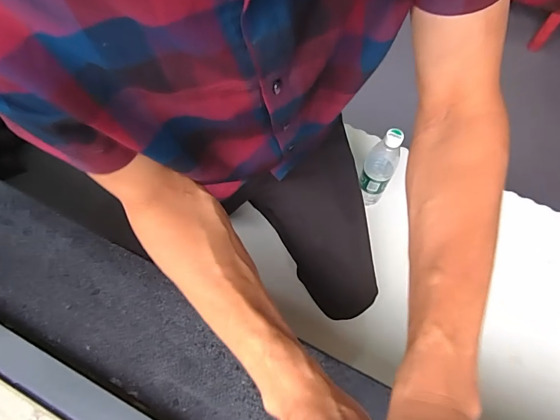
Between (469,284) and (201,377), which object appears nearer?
(469,284)

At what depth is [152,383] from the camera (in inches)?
16.26

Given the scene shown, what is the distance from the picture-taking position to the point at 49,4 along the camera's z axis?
20.5 centimetres

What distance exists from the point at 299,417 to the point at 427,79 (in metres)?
0.286

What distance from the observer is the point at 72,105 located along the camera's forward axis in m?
0.249

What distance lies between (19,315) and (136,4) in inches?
16.01

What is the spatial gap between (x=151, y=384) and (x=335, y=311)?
36.6cm

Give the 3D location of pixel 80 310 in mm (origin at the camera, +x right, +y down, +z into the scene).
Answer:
(-243, 122, 447)

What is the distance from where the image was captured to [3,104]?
245mm

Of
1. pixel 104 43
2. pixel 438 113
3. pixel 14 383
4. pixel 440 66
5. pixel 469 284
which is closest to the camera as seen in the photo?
pixel 104 43

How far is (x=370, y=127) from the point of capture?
98.0 centimetres

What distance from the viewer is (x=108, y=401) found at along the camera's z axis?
0.395m

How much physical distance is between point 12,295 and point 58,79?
341 mm

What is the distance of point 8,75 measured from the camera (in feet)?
0.718

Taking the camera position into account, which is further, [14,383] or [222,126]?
[14,383]

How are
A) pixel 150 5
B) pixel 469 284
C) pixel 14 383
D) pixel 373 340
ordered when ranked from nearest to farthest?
pixel 150 5 < pixel 469 284 < pixel 14 383 < pixel 373 340

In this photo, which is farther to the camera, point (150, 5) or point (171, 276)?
point (171, 276)

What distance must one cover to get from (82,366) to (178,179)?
0.797ft

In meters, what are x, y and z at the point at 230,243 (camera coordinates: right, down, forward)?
(-0.048, 0.033, 0.360)

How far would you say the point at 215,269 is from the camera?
33.5cm

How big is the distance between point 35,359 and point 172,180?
262 mm

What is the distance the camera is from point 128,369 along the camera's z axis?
41.8cm

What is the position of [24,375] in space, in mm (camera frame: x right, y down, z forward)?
(-279, 181, 400)
